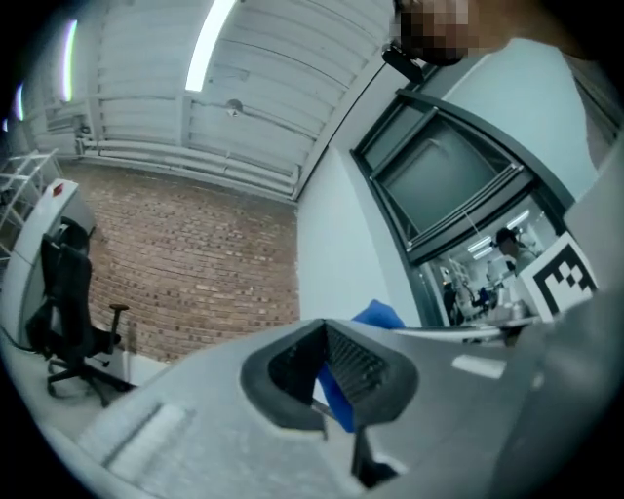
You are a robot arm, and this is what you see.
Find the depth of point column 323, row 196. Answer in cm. 148cm.
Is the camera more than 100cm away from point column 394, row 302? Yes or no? No.
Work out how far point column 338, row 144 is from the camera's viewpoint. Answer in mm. 1504mm.
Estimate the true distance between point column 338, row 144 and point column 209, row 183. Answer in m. 1.74m.
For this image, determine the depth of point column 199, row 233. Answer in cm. 130cm.
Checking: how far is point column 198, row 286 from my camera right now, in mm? 1096mm.
